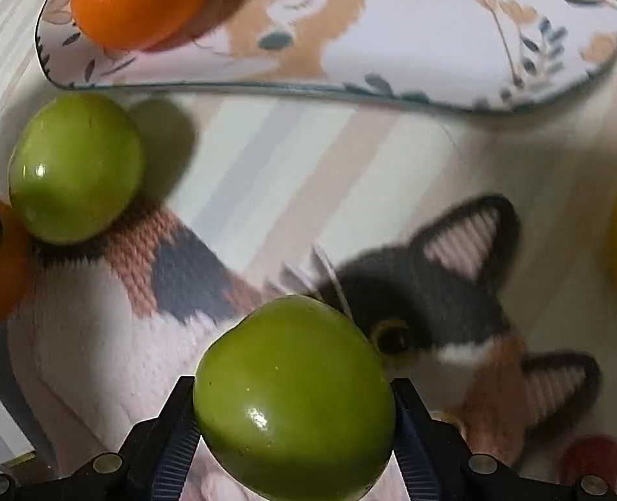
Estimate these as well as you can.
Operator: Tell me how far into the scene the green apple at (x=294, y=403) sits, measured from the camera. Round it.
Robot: Approximately 8 centimeters.
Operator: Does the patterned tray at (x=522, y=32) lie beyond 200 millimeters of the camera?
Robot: No
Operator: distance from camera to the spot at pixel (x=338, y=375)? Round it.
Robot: 9 centimeters or so.
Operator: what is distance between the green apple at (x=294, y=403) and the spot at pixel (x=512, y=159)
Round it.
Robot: My estimate is 11 centimeters.
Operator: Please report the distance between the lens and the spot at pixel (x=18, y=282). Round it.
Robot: It's 14 centimeters away.
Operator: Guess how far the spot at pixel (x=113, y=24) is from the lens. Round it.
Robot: That's 13 centimeters.
